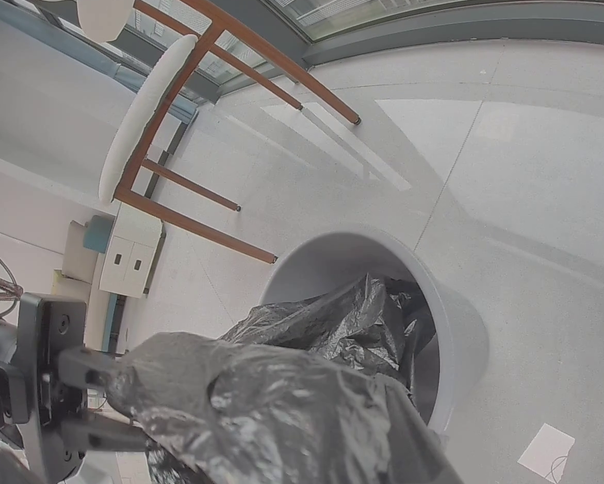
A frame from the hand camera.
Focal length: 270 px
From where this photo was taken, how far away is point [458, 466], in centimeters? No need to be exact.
I'd say 26 cm.

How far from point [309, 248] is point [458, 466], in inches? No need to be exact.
I'd say 15 in.

